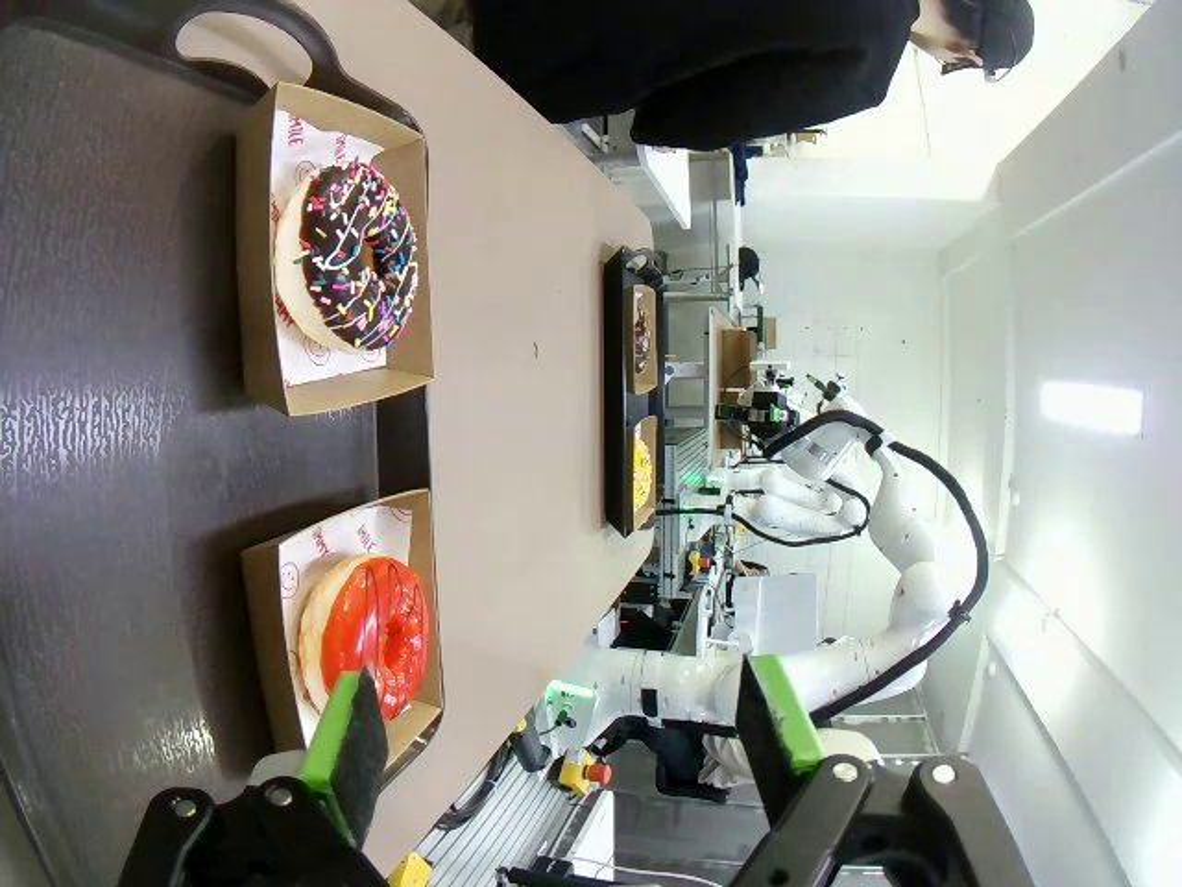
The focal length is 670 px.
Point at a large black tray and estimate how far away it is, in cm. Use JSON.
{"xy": [144, 472], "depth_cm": 22.5}
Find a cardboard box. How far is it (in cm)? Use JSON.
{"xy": [641, 383], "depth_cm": 92.3}
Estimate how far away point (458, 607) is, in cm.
50.0
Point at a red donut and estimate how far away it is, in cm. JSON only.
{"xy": [362, 618], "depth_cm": 31.6}
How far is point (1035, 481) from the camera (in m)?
2.759
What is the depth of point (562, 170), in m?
0.711
